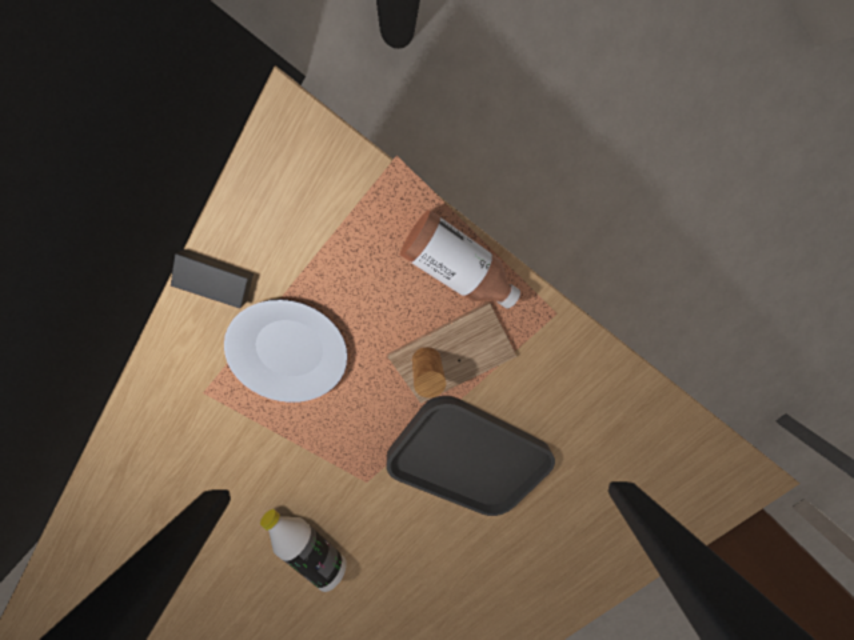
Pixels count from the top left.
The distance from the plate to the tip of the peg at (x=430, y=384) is 6.3 centimeters.
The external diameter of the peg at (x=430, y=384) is 4.3 centimeters.
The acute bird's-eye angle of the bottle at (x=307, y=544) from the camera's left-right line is 62°.
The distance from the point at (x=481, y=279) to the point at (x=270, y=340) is 30.5 centimeters.
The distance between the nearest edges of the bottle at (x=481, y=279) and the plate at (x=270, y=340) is 13.4 centimeters.
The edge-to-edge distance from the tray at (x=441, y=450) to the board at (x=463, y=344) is 0.7 centimeters.
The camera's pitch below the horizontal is 64°.
